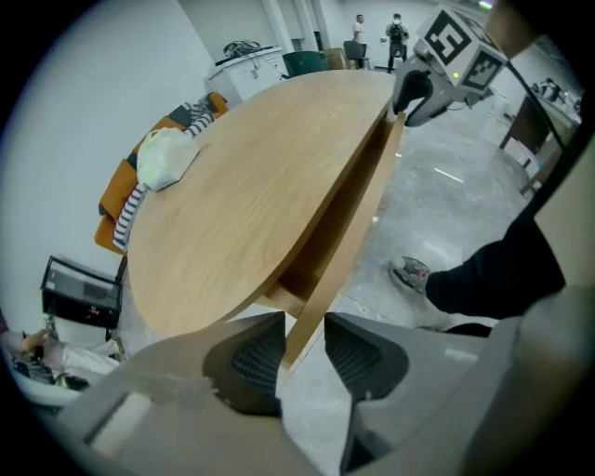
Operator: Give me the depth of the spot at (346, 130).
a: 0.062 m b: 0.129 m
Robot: b
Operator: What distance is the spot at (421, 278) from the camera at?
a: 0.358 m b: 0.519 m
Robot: a
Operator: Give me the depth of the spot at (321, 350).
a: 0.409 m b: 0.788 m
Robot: a
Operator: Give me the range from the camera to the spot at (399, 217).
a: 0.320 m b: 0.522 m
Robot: b
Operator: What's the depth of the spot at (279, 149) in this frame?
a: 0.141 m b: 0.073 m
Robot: a
